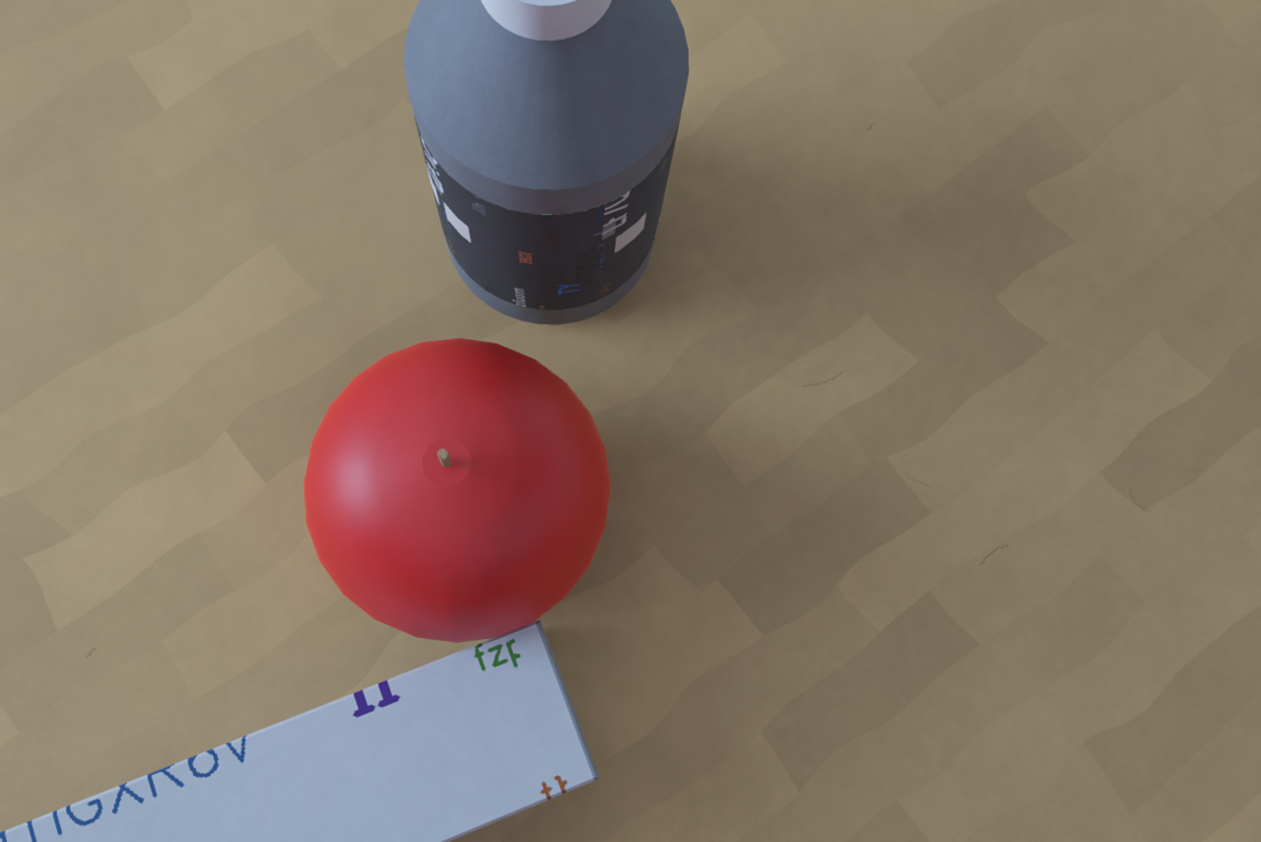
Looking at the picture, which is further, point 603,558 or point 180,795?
point 603,558

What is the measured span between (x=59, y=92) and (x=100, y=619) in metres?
0.174

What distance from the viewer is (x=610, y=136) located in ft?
0.887

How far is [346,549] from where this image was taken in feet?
0.958

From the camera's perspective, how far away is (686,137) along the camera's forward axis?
1.290ft

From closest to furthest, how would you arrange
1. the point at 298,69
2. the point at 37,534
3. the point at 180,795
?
the point at 180,795
the point at 37,534
the point at 298,69

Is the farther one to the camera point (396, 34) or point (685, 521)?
point (396, 34)

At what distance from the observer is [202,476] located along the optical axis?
358mm

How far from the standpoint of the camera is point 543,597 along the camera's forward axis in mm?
303

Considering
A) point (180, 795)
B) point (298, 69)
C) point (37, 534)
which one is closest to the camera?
point (180, 795)

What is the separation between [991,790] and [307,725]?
201mm

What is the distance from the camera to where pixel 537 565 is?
29.4 centimetres

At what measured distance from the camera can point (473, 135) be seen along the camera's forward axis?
0.270m

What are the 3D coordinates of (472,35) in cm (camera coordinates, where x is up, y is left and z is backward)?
(8.5, 3.5, -25.8)

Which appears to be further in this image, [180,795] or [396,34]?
[396,34]

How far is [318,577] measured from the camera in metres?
0.353

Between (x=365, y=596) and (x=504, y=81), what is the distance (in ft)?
0.434

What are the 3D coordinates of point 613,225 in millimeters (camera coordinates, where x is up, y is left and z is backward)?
(52, 5, -308)

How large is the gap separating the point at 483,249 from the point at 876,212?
0.142 m

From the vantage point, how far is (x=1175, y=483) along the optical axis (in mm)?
375

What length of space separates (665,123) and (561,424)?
80 mm

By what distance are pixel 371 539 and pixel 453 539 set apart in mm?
21

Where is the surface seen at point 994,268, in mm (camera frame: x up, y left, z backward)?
(51, -122, -389)
